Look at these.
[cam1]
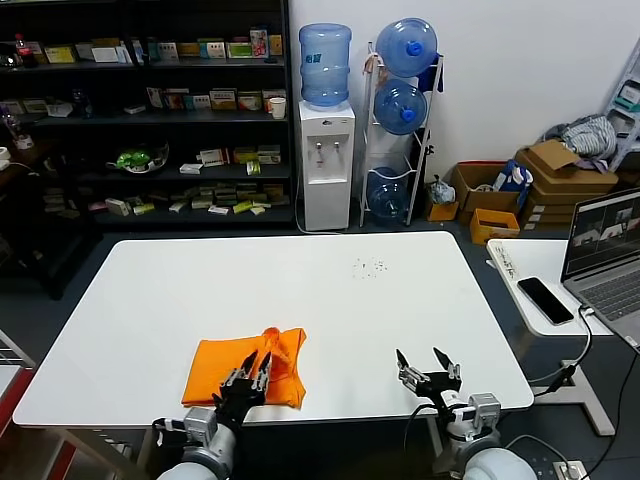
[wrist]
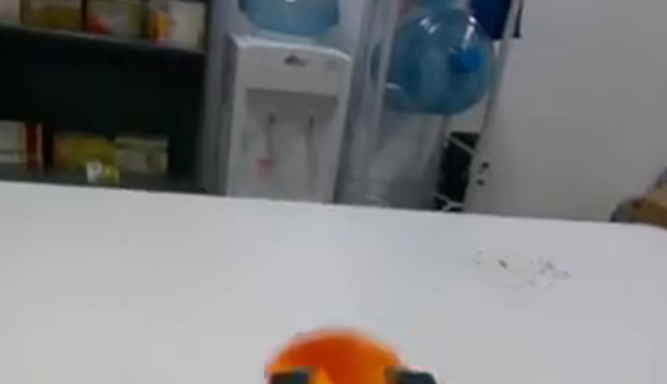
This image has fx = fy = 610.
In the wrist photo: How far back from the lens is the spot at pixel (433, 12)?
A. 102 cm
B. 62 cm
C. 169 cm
C. 169 cm
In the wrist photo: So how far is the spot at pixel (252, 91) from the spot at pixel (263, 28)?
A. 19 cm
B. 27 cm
A. 19 cm
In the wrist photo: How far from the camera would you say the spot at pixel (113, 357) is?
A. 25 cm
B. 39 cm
B. 39 cm
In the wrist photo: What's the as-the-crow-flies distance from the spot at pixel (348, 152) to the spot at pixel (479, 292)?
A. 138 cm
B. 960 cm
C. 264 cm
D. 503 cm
A. 138 cm
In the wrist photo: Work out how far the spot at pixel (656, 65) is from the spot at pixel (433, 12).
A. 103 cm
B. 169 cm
A. 103 cm
